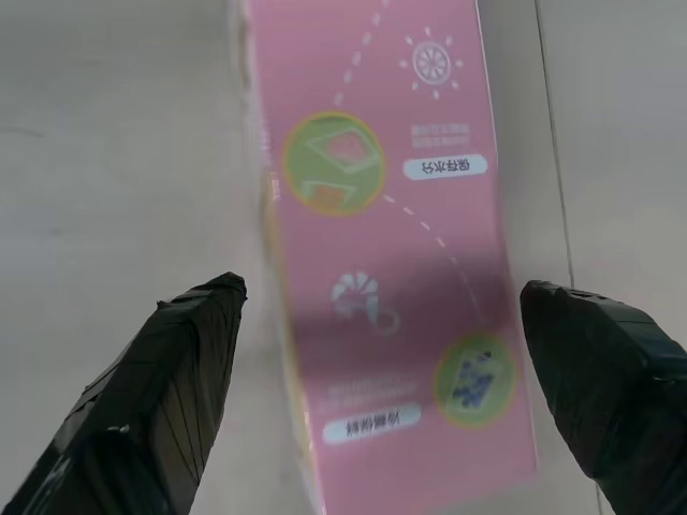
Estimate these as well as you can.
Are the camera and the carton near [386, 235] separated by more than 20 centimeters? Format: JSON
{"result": false}
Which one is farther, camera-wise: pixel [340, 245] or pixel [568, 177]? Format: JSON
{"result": "pixel [568, 177]"}
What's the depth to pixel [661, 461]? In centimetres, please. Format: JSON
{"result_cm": 6.1}
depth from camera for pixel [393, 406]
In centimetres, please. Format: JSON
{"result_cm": 9.0}
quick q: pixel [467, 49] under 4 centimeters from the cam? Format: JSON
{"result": false}
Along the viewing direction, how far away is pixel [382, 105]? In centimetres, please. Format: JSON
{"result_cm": 9.0}
